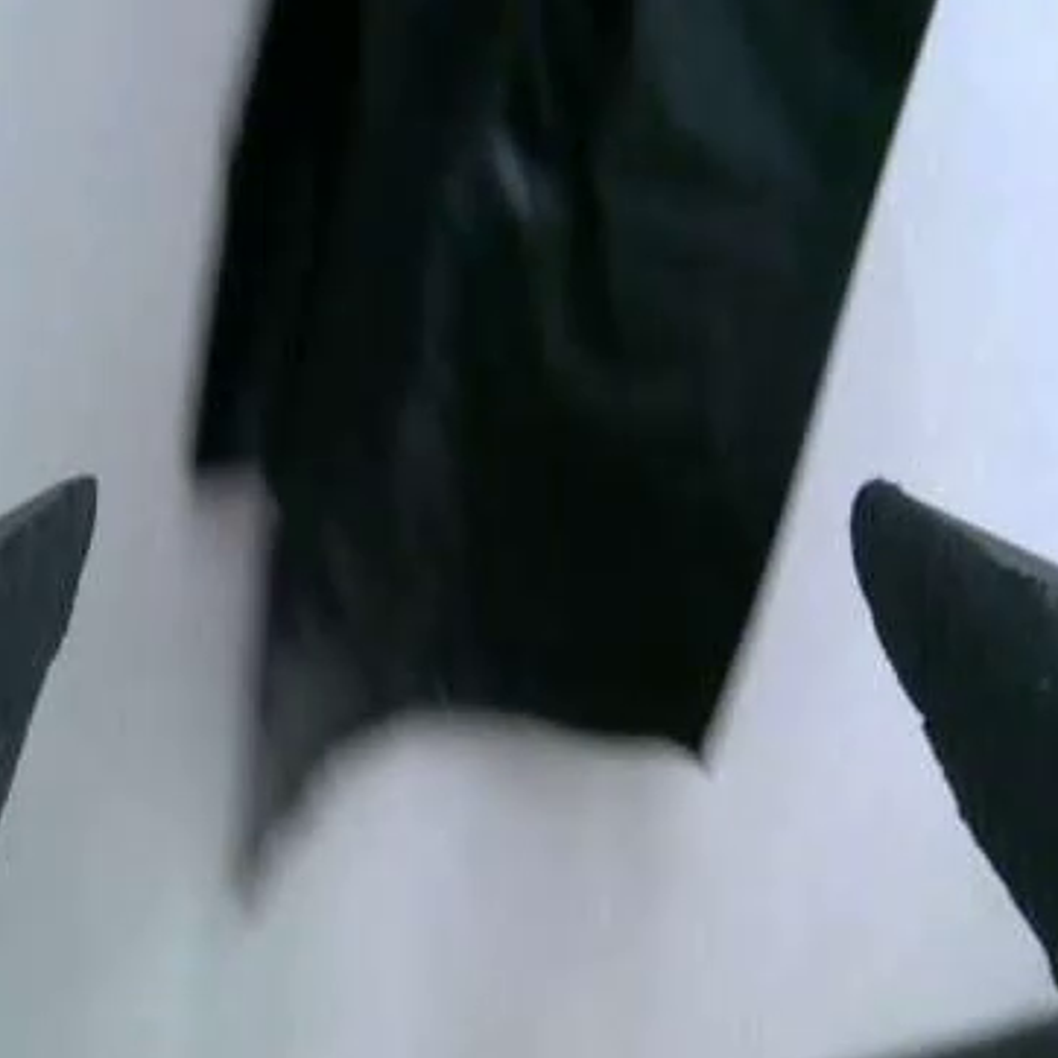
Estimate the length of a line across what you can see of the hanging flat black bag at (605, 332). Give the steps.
Real size ≈ 27.0 cm
Opposite edges: (221, 256), (823, 376)
Apparent size = √((823 − 221)² + (376 − 256)²) = 614 px
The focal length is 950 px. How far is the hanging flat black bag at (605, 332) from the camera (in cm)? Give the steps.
Distance = focal length × real size ÷ apparent size = 950 × 27.0 ÷ 614 = 41.8 cm
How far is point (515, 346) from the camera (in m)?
0.403
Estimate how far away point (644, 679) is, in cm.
47.8
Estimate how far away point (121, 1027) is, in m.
0.450
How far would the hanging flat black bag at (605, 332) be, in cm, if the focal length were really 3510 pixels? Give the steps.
Distance = focal length × real size ÷ apparent size = 3510 × 27.0 ÷ 614 = 154.3 cm
